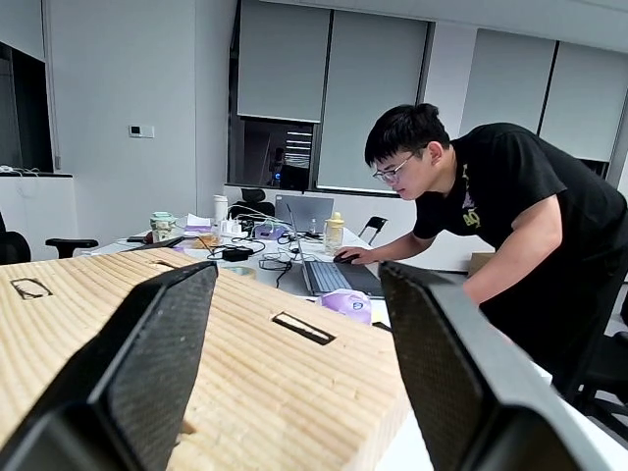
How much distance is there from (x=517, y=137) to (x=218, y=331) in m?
0.827

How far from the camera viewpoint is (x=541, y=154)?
696 millimetres

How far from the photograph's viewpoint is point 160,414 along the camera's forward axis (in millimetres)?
69

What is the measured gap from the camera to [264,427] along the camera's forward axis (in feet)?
0.449

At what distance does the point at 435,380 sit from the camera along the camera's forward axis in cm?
6.7

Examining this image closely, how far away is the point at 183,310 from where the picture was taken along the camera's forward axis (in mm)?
79

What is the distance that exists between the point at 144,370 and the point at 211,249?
1123 mm

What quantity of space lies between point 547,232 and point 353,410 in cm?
73.3

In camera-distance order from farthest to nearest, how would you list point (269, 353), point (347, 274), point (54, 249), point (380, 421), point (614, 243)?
1. point (54, 249)
2. point (347, 274)
3. point (614, 243)
4. point (269, 353)
5. point (380, 421)

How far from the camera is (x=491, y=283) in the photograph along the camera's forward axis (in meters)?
0.687

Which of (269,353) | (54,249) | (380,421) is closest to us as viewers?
(380,421)

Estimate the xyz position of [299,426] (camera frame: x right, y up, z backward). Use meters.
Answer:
(-0.003, -0.081, -0.139)

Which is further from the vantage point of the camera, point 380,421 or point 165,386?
point 380,421

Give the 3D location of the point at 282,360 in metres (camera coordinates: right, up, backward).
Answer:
(-0.015, -0.067, -0.185)

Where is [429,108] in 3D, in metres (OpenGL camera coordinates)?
(0.325, 0.380, -0.786)

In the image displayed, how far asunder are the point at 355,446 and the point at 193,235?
118.3 centimetres

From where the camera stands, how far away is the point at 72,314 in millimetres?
219

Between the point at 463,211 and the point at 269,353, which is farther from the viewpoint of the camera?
the point at 463,211

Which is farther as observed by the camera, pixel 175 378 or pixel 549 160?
pixel 549 160

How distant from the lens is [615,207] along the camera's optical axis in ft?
2.217

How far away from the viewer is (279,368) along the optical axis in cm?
17.7

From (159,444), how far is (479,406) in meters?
0.068

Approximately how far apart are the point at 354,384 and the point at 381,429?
2.7cm
